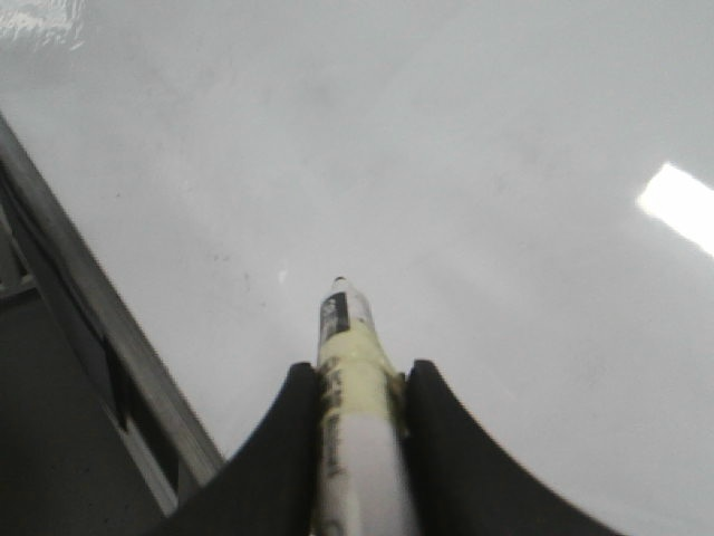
Input: Tell me the distance from the viewpoint to the spot at pixel (473, 367).
1) 26.9 centimeters
2) 16.4 centimeters
Output: 1
Input: distance from the spot at pixel (298, 480) to the spot at pixel (26, 364)?
1) 74.1 centimeters
2) 135.6 centimeters
Output: 2
Input: Estimate the distance between the camera and the spot at pixel (222, 107).
1) 62.1 centimeters
2) 36.4 centimeters
Output: 2
Input: Depth-wise, the spot at pixel (298, 480) or the spot at pixel (12, 500): which comes first?
1) the spot at pixel (12, 500)
2) the spot at pixel (298, 480)
Output: 2
Input: How far away from the viewer does the spot at pixel (26, 364) sit?
1) 247.7 centimeters
2) 120.1 centimeters
3) 58.2 centimeters
4) 511.0 centimeters
Output: 2
Input: Depth estimate for the spot at pixel (241, 293), please.
1) 46.4 centimeters
2) 32.3 centimeters
Output: 2
Input: The spot at pixel (219, 344) — depth?
1) 70.5 centimeters
2) 47.4 centimeters
3) 31.9 centimeters
Output: 3
